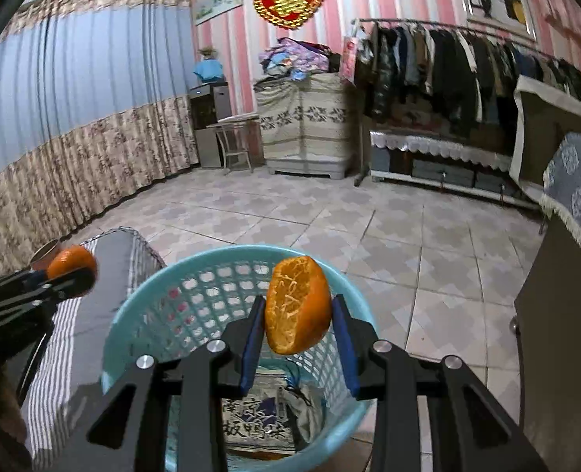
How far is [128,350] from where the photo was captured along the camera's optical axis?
18.2 centimetres

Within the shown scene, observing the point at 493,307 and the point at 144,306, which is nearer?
the point at 144,306

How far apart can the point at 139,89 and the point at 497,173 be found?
3.433 m

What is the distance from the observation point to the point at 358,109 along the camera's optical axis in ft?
5.703

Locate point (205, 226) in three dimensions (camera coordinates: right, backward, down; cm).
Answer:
(-52.8, -144.0, -6.0)

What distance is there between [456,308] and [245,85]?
2.747 meters

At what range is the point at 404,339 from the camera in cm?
65.9

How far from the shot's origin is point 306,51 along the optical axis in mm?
1542

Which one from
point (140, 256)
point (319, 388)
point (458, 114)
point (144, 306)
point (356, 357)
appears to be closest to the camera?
point (356, 357)

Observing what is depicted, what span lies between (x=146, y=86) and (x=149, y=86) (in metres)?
0.046

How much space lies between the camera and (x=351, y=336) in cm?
8.2

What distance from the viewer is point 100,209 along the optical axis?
191.4 centimetres

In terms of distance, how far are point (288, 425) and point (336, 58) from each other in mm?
2211

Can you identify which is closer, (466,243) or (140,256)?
(140,256)

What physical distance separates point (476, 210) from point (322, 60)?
5.266 ft

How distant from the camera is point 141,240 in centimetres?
44.0

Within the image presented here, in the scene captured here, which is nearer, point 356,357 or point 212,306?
point 356,357

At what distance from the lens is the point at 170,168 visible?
2.546 m

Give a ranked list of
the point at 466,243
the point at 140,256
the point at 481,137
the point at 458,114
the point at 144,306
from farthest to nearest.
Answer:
the point at 481,137
the point at 458,114
the point at 466,243
the point at 140,256
the point at 144,306

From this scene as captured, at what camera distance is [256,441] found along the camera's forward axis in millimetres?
211

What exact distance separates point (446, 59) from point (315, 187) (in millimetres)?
1370

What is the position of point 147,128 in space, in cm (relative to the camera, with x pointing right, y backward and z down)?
(-159.6, -214.9, -119.3)

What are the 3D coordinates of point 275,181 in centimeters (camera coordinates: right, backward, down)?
(-12.5, -199.9, -46.0)
